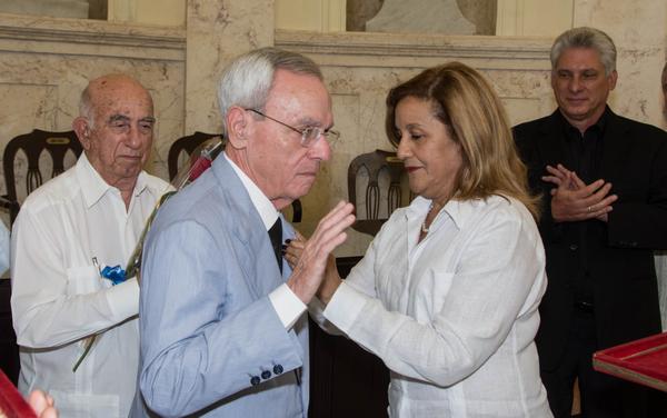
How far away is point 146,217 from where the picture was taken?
116 inches

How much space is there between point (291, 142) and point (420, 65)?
4.71 m

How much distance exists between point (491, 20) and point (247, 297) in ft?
17.5

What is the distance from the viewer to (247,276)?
191 centimetres

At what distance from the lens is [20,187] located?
5855 millimetres

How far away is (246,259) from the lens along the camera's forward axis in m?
1.93

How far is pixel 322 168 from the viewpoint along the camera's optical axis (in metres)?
6.36

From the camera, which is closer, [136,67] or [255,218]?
[255,218]

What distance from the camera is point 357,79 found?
21.4ft

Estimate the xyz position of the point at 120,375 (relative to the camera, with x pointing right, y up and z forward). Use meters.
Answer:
(-0.65, -0.51, 2.62)

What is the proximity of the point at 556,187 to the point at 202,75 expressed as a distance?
3148 mm

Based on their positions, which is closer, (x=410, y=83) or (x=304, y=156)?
(x=304, y=156)

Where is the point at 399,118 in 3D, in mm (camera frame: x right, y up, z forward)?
(194, 265, 2510)

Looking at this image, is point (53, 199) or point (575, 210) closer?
point (53, 199)

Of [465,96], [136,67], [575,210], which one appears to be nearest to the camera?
[465,96]

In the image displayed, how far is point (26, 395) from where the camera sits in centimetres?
266

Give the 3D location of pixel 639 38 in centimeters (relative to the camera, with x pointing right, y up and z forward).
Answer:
(220, 122, 614)

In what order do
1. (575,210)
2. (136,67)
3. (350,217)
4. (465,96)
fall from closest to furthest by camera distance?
(350,217), (465,96), (575,210), (136,67)

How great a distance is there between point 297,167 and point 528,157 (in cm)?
195

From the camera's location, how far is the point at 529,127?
3.84m

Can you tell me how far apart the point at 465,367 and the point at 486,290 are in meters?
0.20

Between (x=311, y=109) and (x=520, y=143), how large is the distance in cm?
202

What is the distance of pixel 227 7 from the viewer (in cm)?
596
